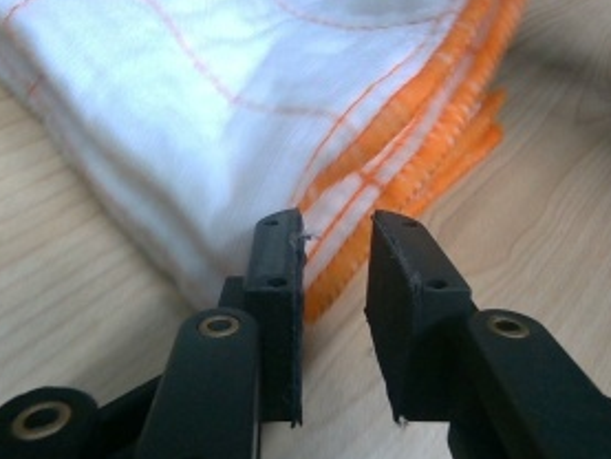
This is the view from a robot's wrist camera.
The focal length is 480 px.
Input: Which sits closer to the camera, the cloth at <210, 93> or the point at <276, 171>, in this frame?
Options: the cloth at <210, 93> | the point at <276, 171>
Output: the point at <276, 171>
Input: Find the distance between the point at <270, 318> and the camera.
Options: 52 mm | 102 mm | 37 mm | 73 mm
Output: 73 mm
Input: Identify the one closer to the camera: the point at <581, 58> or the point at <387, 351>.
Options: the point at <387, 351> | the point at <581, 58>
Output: the point at <387, 351>
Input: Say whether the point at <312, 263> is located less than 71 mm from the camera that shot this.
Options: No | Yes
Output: No
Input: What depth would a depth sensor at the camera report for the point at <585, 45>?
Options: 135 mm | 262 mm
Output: 262 mm
